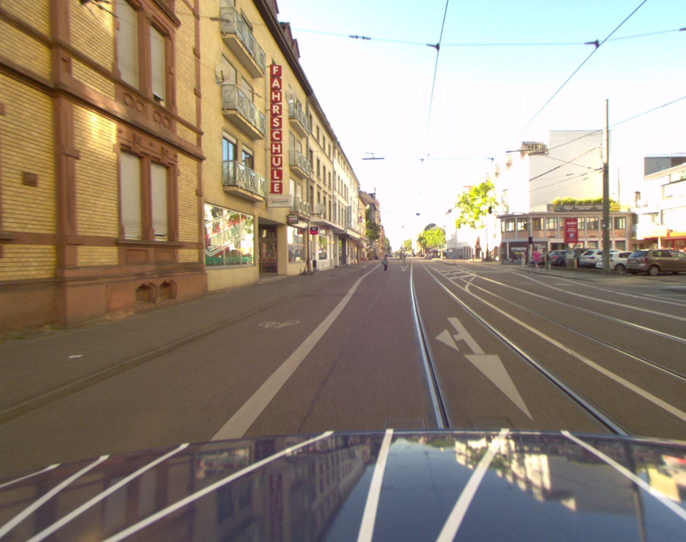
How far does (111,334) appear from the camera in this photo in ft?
24.9

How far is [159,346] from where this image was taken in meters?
6.87

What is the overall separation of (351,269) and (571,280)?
2139 centimetres

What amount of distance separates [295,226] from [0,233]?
52.8 ft

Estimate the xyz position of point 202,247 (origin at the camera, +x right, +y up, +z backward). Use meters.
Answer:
(-4.47, 0.79, -11.99)

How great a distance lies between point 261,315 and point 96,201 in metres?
4.58

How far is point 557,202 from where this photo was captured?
4058 centimetres

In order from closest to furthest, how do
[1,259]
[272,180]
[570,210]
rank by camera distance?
[1,259] → [272,180] → [570,210]

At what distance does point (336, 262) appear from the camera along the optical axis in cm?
3829

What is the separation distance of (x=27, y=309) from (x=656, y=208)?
175 ft

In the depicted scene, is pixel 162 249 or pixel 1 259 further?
pixel 162 249

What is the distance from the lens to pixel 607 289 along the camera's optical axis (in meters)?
13.9

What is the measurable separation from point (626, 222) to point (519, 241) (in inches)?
540

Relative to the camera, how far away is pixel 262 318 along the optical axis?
9861 mm

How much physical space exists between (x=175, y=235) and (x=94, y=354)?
4.95 meters

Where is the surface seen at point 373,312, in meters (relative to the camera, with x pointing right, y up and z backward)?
(0.96, -1.19, -9.89)

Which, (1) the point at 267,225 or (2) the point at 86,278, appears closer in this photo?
(2) the point at 86,278

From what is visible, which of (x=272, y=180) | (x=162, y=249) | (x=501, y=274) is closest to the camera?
(x=162, y=249)

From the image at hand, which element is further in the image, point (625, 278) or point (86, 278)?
point (625, 278)

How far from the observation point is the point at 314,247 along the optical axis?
2816 cm

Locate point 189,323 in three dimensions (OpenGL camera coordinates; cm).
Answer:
(-353, -124, -875)

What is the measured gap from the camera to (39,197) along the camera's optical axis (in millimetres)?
7049

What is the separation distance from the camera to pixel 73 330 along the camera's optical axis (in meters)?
7.38
